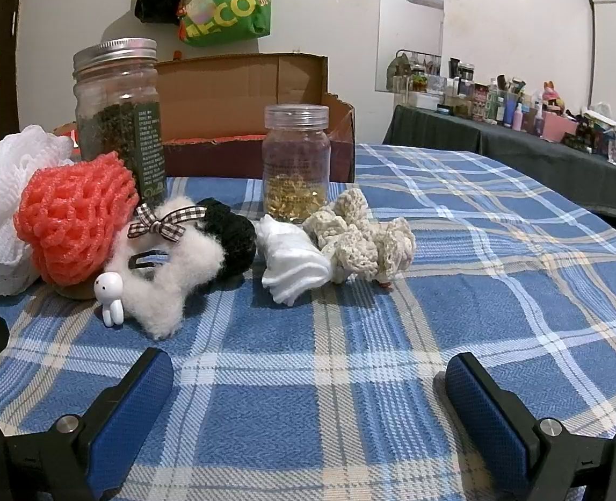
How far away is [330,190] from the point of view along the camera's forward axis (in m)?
0.28

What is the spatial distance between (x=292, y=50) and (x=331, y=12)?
23.3 cm

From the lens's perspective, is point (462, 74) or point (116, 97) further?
point (462, 74)

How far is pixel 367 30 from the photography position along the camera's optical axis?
3.700 feet

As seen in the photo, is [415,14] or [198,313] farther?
[415,14]

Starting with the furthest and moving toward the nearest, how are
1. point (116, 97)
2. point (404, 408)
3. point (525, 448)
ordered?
1. point (116, 97)
2. point (404, 408)
3. point (525, 448)

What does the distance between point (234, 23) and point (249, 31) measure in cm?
6.5

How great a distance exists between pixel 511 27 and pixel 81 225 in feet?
5.90

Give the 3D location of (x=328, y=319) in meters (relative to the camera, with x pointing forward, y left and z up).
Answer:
(0.134, -0.009, -0.028)

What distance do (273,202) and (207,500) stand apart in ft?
0.57

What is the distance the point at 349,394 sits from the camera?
0.10 meters

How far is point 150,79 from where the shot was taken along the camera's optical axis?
0.17 m

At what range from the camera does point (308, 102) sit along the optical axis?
19.49 inches

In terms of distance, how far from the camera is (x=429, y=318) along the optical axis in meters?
0.14

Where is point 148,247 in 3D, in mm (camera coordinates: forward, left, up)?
(131, 68, 2)

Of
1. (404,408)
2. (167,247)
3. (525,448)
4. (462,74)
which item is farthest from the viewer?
(462,74)

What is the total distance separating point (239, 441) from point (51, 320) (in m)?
0.11

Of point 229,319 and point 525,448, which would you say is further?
point 229,319

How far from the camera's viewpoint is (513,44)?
113.6cm

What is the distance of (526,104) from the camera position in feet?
3.65

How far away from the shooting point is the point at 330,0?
3.473 feet

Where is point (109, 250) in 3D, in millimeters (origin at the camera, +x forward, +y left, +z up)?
(127, 87, 1)

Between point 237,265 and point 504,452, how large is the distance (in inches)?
5.08
